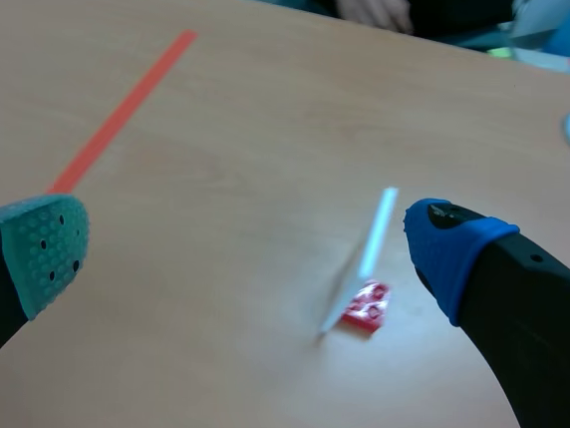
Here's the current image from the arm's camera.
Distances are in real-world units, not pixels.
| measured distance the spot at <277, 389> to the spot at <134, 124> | 28.3 cm. |
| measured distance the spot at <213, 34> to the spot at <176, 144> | 18.2 cm. |
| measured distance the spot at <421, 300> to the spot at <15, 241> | 28.1 cm. |
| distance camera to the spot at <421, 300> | 30.3 cm. |
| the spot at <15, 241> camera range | 8.4 cm. |
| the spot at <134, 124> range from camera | 38.8 cm. |
